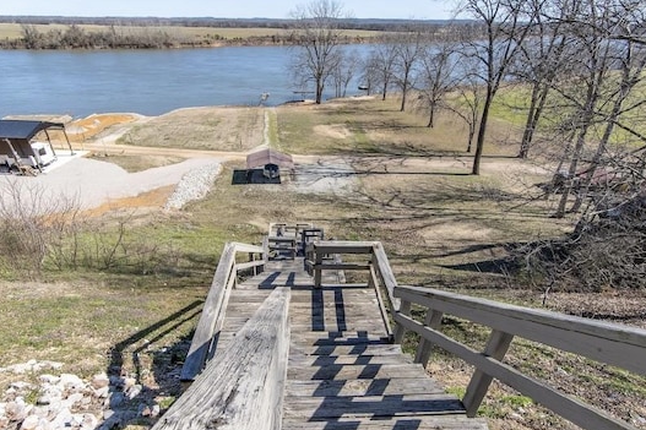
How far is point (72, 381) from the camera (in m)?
4.262
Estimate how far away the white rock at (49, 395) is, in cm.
398.2
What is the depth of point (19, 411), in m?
3.713
